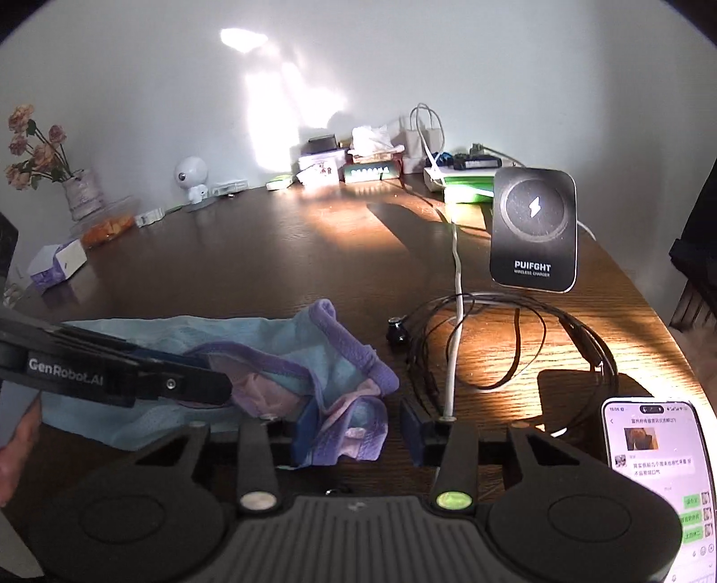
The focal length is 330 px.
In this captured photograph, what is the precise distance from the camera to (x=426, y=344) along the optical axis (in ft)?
0.69

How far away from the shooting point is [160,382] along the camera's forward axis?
134 millimetres

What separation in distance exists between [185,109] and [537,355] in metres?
0.90

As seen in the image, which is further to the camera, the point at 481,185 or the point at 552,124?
the point at 552,124

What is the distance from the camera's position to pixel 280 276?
323 mm

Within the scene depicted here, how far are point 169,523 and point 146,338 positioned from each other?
258mm

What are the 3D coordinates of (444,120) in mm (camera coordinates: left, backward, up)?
(-180, -573, 420)

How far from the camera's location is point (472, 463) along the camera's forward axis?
0.07 m

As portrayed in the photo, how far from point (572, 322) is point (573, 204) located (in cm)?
8.2

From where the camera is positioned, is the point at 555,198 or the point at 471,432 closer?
the point at 471,432

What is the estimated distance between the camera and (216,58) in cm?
54.0

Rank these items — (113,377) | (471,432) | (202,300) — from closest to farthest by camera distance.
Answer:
(471,432) → (113,377) → (202,300)

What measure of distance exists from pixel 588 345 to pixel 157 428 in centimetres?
27.8

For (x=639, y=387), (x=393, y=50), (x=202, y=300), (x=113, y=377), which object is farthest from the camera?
(x=393, y=50)

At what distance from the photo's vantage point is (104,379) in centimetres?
10.6

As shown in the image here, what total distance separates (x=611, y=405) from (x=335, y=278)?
9.51 inches

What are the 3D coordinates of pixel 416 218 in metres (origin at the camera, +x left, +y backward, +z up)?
(-0.074, -0.394, 0.133)

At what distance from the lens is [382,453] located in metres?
0.15

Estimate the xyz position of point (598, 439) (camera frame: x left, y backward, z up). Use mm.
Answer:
(-125, -132, -59)

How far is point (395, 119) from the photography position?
23.43 inches

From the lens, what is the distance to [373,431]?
0.14 meters

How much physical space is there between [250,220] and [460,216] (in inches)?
12.90

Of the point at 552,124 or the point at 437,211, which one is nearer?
the point at 437,211
